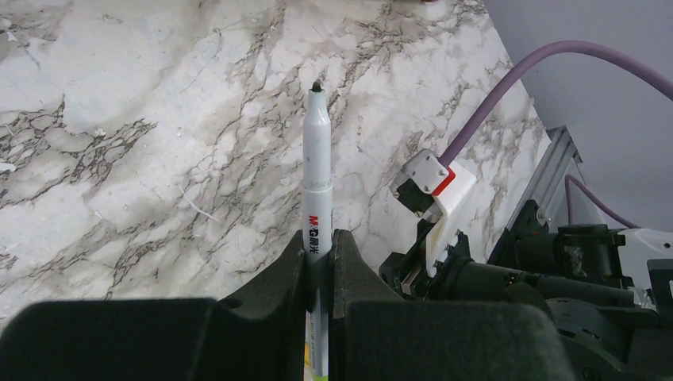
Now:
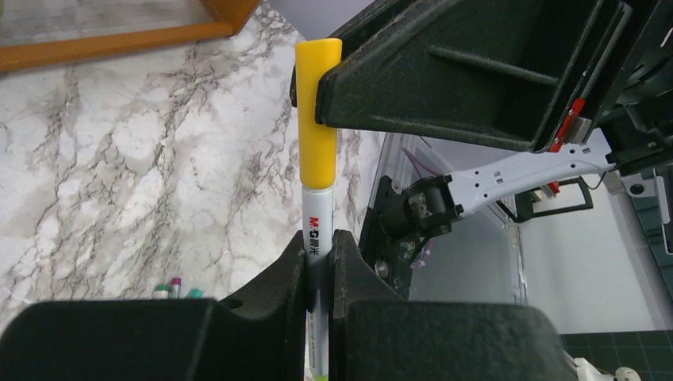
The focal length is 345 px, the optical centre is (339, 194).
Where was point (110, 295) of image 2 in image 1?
[257, 228]
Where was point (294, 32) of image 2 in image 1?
[485, 15]
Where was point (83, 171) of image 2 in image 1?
[267, 96]
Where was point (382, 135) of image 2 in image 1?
[540, 154]
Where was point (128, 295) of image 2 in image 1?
[270, 234]
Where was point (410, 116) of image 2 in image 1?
moved
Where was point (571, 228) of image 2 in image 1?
out of view
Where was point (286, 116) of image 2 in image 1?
[454, 102]
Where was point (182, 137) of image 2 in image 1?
[357, 92]
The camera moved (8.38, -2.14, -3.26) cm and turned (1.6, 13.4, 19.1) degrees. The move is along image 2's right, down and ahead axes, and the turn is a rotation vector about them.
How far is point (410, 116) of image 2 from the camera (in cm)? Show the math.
Same point in image 1: it moved, so can't triangulate
Estimated depth ≈ 10.5 cm
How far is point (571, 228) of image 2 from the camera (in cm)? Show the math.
Same point in image 1: out of view, so can't triangulate
Estimated depth ≈ 237.6 cm
